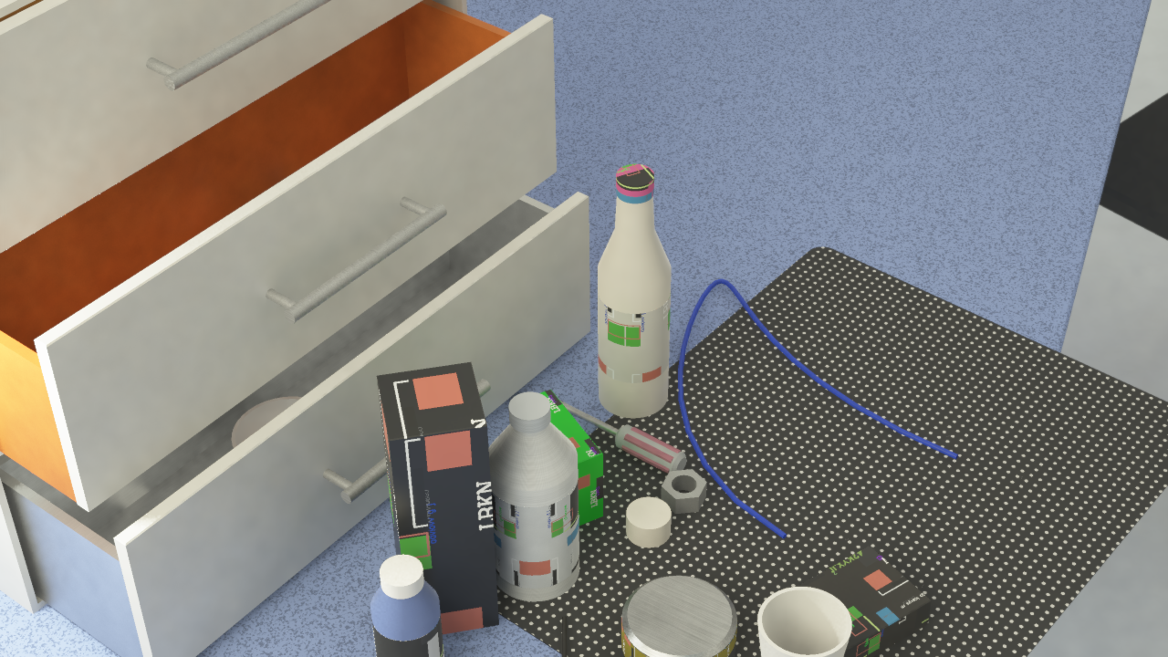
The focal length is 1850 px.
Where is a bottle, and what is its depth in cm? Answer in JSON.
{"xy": [406, 611], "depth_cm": 128.9}
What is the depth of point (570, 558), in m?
1.40
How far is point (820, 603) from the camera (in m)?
1.31
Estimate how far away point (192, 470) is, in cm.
151.6
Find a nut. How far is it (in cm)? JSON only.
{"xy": [687, 484], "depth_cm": 149.9}
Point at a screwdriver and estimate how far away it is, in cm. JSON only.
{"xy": [639, 443], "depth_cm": 151.7}
